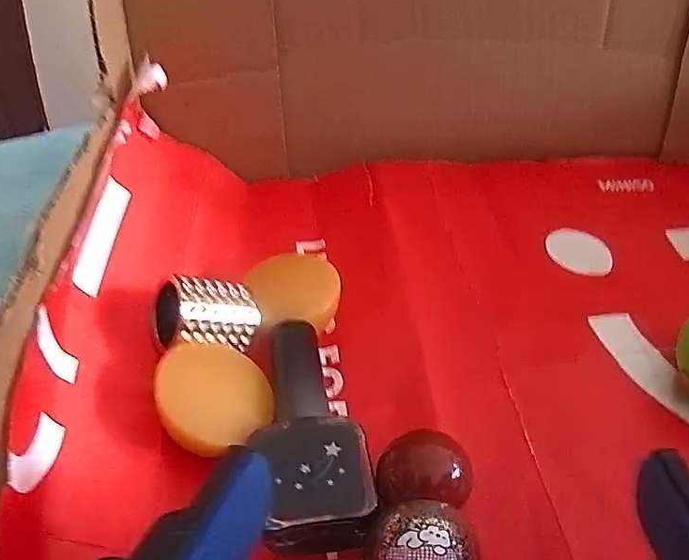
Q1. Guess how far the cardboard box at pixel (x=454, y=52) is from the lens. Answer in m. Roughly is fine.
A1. 0.26

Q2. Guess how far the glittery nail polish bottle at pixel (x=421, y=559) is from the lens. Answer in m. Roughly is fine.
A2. 0.12

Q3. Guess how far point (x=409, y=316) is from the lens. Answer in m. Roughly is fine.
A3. 0.21

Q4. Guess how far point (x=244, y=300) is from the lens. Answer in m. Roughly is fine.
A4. 0.19

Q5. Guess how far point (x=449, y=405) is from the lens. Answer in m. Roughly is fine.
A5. 0.18

